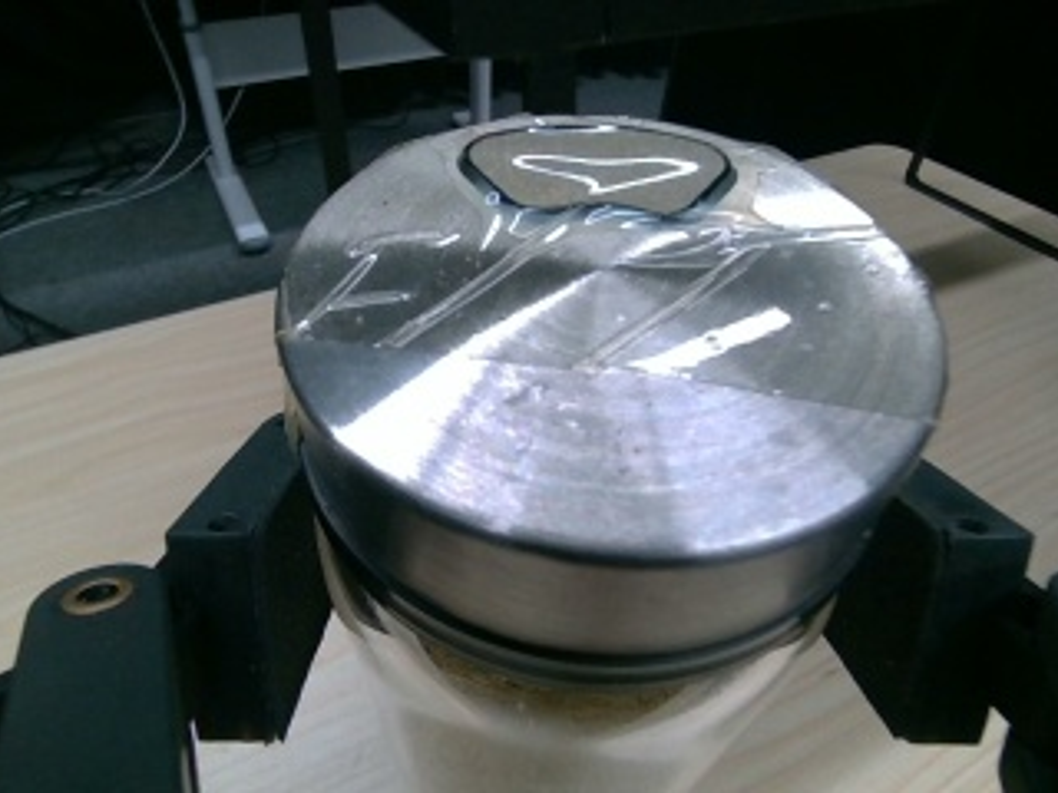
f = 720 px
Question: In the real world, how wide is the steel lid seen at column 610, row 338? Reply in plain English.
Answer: A gripper closing on the steel lid seen at column 610, row 338 needs an opening of about 2.2 inches.

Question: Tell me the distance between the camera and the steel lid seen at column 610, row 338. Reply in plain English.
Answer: The z-distance from the camera to the steel lid seen at column 610, row 338 is 2.5 inches.

